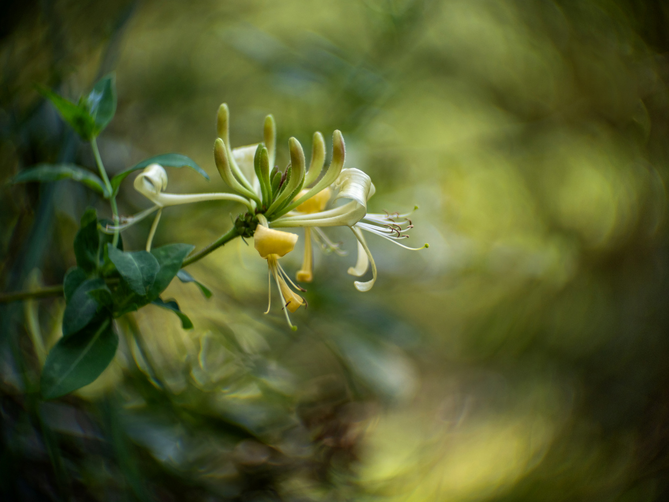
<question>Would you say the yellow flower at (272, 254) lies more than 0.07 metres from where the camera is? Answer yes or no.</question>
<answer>yes</answer>
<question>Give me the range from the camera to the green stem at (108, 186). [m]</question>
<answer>0.155 metres</answer>
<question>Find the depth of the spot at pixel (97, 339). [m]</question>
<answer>0.141 metres</answer>
